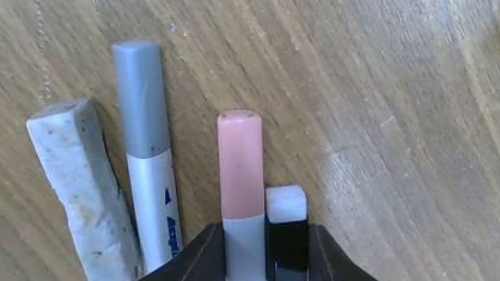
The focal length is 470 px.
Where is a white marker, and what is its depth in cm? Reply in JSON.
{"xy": [138, 56], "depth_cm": 12.1}
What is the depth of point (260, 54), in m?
0.133
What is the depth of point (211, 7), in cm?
12.7
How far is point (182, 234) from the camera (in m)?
0.151
